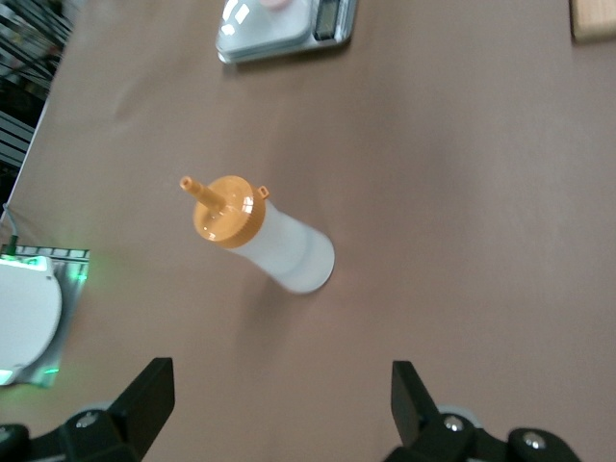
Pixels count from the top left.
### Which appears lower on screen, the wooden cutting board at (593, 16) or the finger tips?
The finger tips

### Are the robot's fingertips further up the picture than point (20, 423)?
Yes

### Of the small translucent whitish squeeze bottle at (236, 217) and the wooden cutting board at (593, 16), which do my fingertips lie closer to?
The small translucent whitish squeeze bottle

